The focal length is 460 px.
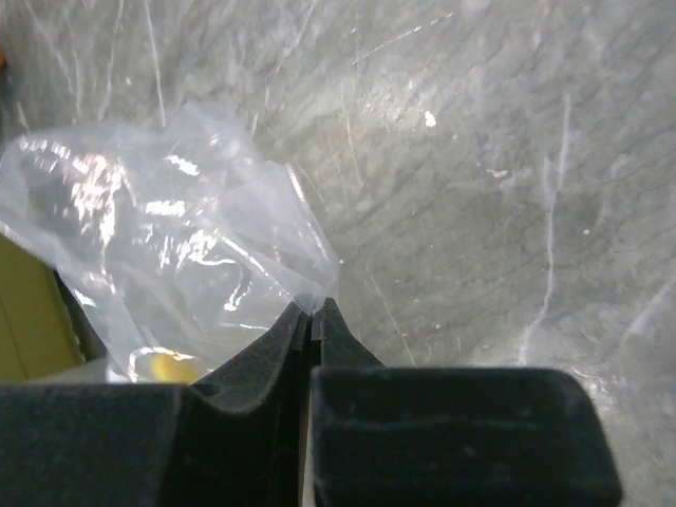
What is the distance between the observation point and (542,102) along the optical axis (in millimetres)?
165

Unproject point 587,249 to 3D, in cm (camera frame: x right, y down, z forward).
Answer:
(9.0, -0.1, 16.5)

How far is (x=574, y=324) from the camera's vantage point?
0.172 meters

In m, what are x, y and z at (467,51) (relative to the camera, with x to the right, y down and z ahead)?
(0.050, -0.078, 0.177)

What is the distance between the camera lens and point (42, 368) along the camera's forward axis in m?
0.358

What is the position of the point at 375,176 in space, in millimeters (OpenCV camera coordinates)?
(17, -35, 209)

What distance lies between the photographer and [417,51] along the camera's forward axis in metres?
0.188

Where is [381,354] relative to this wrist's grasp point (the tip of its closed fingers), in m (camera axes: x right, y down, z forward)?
(0.029, 0.031, 0.076)

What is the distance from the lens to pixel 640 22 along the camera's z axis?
0.145 meters

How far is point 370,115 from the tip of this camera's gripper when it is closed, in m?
0.101

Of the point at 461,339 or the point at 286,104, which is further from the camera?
the point at 286,104

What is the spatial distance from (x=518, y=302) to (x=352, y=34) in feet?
0.447

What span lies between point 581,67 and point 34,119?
431 millimetres

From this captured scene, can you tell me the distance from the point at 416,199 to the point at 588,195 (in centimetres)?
6.6

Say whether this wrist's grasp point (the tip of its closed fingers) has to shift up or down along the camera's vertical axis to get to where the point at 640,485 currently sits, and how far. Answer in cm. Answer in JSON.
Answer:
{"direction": "down", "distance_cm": 6.7}

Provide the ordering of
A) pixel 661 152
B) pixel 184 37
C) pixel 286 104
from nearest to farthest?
1. pixel 661 152
2. pixel 286 104
3. pixel 184 37

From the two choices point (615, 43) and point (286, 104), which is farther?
point (286, 104)

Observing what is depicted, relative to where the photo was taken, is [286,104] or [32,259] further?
[32,259]

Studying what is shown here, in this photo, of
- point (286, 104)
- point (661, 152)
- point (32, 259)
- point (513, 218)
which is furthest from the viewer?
point (32, 259)

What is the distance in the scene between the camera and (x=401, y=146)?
0.199 metres

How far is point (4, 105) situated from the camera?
428 millimetres

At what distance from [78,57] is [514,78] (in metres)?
0.321

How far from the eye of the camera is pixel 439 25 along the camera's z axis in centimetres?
18.1

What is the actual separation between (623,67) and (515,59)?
1.38 inches

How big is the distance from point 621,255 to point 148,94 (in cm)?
28.2

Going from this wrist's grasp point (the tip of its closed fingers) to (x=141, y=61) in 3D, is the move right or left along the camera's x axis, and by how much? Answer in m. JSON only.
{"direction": "left", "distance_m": 0.121}

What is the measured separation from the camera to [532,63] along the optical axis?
0.540 feet
